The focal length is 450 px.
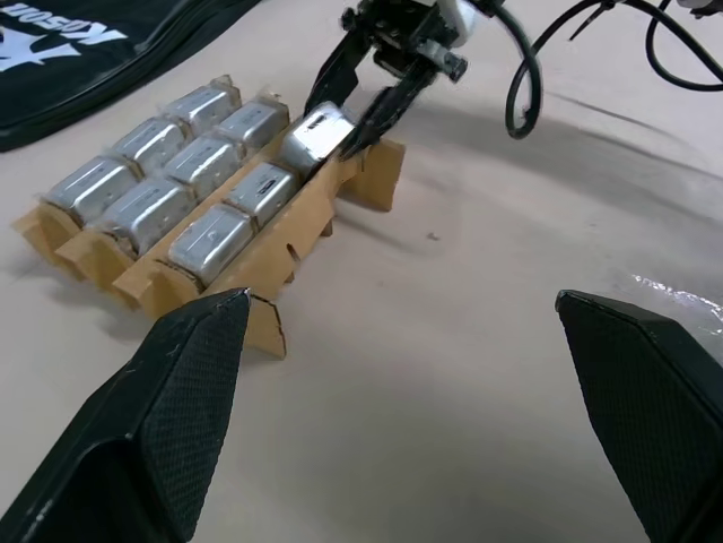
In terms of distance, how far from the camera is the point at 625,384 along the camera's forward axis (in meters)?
0.076

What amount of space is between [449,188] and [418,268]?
0.079m

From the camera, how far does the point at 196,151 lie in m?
0.266

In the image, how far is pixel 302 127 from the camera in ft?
0.840

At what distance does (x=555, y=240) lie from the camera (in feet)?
0.946

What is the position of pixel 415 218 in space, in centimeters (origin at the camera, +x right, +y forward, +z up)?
(3.6, 29.8, 3.7)

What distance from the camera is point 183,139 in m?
0.286

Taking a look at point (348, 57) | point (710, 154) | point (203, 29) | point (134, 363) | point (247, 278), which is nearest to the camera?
point (134, 363)

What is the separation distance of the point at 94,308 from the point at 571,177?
0.329m

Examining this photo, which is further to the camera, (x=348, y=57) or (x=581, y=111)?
(x=581, y=111)

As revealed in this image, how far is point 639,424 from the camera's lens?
72 millimetres

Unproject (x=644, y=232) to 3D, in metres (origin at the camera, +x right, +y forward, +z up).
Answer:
(0.189, 0.294, 0.028)

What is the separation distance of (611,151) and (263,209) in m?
0.277

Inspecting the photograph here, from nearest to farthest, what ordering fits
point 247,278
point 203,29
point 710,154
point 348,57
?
1. point 247,278
2. point 348,57
3. point 710,154
4. point 203,29

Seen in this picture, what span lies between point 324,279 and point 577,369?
18.7cm

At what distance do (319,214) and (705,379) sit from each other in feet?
0.728

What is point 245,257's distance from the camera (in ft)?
0.743

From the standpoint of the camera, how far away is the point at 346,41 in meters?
0.269

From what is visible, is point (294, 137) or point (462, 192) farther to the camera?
point (462, 192)

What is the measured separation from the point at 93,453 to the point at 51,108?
388mm

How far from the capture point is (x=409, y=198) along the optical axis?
1.020 feet

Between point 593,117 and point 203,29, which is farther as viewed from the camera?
point 203,29

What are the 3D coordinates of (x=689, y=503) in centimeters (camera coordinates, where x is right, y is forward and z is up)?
(4.6, 6.2, -3.2)
